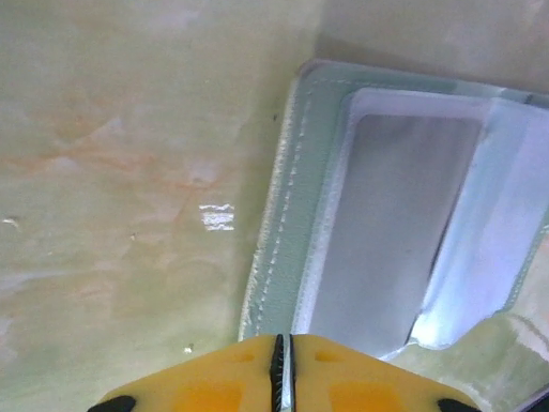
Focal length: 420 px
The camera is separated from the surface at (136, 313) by 0.095 metres.
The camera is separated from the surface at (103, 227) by 0.082 metres.
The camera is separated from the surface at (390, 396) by 0.065 metres.
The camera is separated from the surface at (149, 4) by 0.070 metres.
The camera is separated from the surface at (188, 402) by 0.062 metres.
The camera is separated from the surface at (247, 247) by 0.105 metres.
